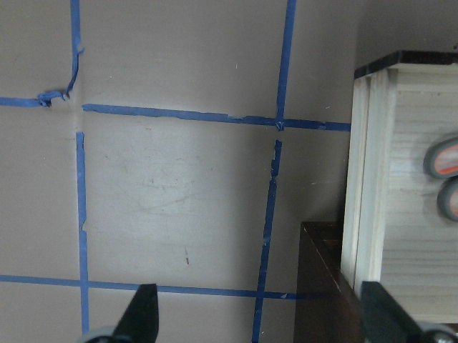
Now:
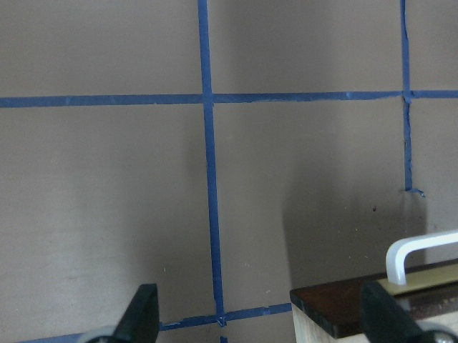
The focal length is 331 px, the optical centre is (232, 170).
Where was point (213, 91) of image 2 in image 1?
out of view
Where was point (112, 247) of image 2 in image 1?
[194, 36]
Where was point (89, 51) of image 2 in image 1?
out of view
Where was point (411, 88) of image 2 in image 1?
out of view
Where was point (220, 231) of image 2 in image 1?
[293, 40]
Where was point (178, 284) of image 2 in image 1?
[247, 83]
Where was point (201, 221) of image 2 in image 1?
[276, 26]
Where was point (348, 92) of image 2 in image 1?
out of view
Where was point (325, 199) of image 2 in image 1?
[404, 25]
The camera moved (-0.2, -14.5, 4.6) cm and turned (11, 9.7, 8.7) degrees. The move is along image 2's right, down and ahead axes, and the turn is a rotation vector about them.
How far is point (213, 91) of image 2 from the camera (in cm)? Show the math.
In image 1: out of view, so can't triangulate
Depth by eye ~ 35.5 cm
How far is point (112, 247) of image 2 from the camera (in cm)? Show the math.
In image 1: (194, 36)
Lens distortion: small
Without the rotation = (194, 36) rotated by (-11, -9.7, -8.7) degrees = (124, 113)
Disparity in y = 113 - 247 = -134 px
Pixels from centre = 113 - 170 = -57 px
Depth = (focal length * move down - pixels from centre * move ahead) / disparity = (331 * (-14.5) - (-57) * 4.6) / (-134) = (-4799.5 - (-262.2)) / (-134) = -4537.3 / (-134) = 33.9 cm
